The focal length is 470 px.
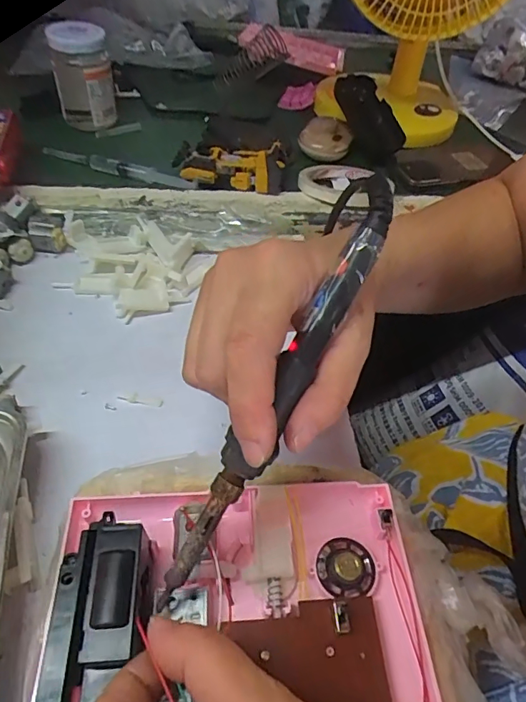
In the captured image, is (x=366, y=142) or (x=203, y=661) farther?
(x=366, y=142)

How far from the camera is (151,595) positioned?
0.213 meters

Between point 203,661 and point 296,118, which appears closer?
point 203,661

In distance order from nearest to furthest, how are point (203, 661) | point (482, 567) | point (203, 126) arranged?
point (203, 661) → point (482, 567) → point (203, 126)

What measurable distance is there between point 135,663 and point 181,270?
304 mm

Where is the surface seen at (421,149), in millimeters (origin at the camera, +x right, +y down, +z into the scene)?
(193, -245, 570)

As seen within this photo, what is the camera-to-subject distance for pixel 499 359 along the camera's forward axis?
0.786m

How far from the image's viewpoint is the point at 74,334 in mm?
351

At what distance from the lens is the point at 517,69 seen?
0.774 metres

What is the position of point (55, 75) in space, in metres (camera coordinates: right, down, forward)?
(-0.225, -0.298, 0.506)

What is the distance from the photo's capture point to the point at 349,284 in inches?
7.61

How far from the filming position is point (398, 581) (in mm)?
225

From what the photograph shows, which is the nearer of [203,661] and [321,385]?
[203,661]

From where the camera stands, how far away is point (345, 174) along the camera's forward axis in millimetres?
525

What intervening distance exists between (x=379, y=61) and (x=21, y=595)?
0.934 metres

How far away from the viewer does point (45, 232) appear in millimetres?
404

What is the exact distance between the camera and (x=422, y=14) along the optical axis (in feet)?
1.680

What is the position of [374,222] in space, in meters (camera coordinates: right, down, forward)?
(0.046, -0.053, 0.194)

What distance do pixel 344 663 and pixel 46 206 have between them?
0.417 m

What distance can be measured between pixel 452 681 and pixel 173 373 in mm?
233

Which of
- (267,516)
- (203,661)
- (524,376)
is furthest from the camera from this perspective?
(524,376)

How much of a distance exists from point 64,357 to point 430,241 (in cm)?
26.2

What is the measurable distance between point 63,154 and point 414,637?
0.534m
